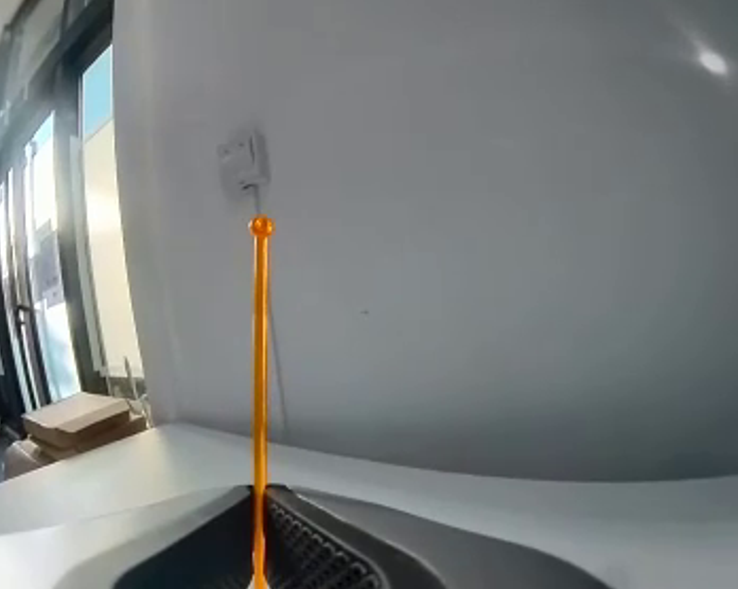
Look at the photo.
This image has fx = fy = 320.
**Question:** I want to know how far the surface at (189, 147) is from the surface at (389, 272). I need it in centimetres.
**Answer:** approx 48.7 centimetres

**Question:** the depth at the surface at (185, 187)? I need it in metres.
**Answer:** That's 0.584 metres.

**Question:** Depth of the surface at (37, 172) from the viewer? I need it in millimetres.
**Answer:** Roughly 1249 millimetres.

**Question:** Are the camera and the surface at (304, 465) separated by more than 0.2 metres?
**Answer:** Yes

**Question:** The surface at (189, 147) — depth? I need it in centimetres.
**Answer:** The surface at (189, 147) sits about 57.6 centimetres away.

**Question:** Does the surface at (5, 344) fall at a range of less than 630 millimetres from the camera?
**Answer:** No

